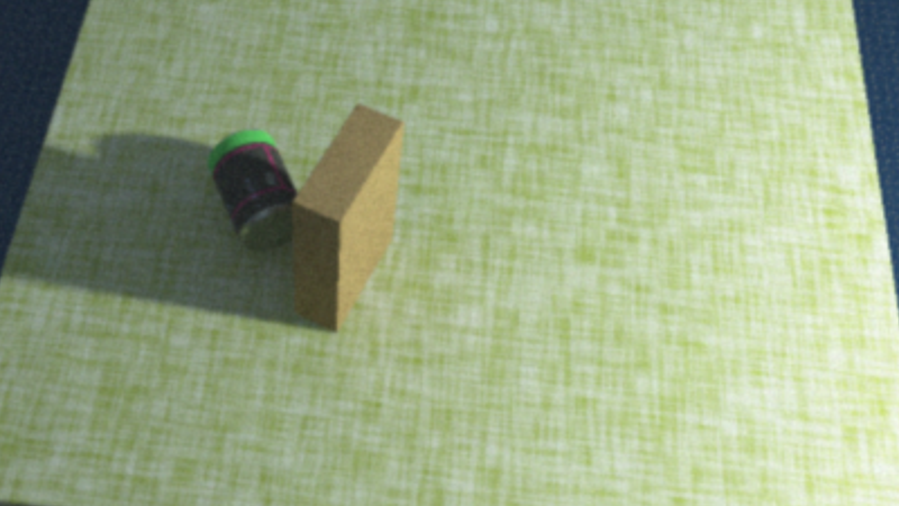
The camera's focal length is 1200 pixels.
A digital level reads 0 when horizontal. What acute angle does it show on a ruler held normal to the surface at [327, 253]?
0°
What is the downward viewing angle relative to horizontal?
57°
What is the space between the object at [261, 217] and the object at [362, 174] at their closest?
3.1 centimeters
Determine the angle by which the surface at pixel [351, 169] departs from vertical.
90°
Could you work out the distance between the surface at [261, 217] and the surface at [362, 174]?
16.5 centimeters
